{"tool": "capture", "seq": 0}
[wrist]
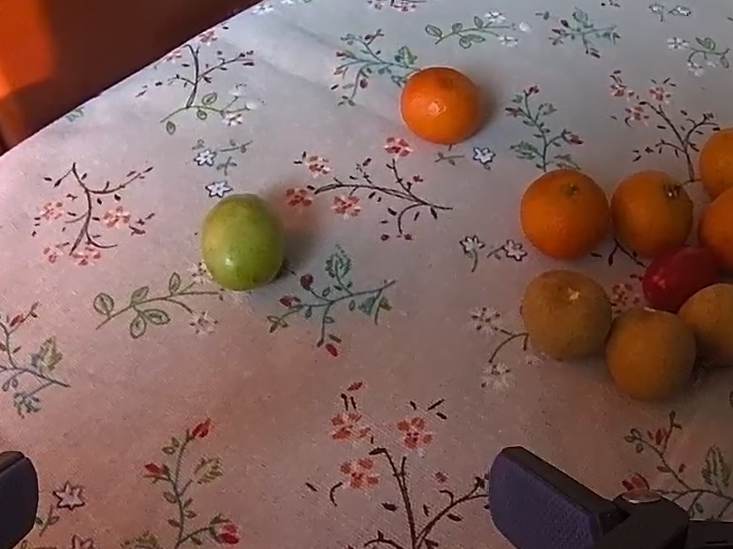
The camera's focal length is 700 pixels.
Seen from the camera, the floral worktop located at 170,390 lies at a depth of 21.4 centimetres.
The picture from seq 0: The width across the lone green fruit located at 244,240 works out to 2.8 centimetres.
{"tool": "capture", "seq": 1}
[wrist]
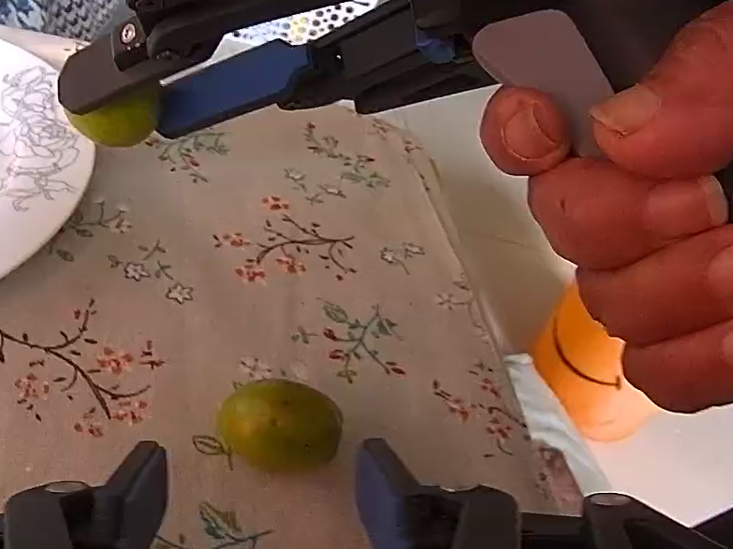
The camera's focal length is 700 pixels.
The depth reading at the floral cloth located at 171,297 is 24.9 centimetres.
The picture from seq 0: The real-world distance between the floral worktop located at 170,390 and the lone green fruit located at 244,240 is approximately 5.2 centimetres.
